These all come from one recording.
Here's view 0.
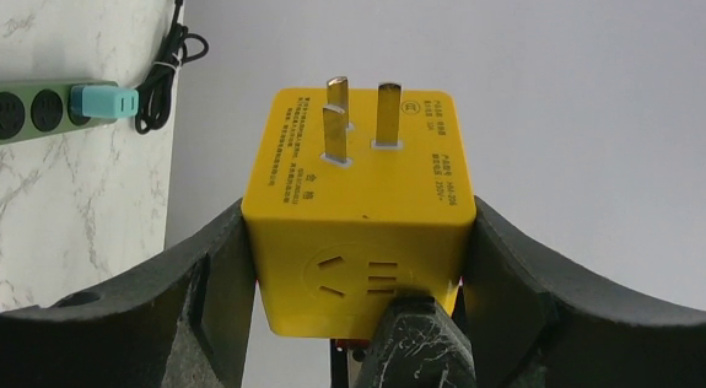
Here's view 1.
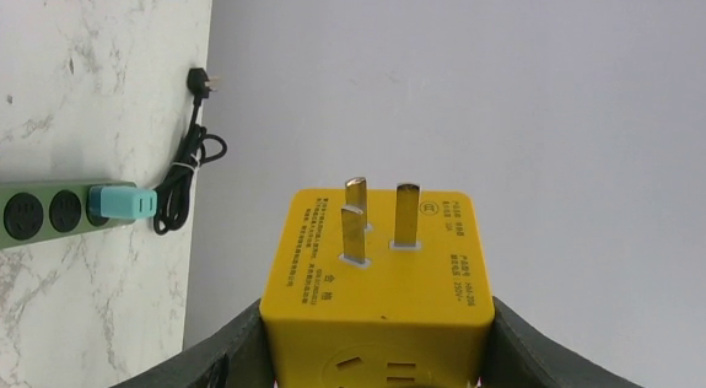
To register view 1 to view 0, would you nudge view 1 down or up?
Up
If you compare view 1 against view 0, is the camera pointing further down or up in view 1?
Up
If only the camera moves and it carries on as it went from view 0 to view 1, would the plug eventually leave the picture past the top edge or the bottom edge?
The bottom edge
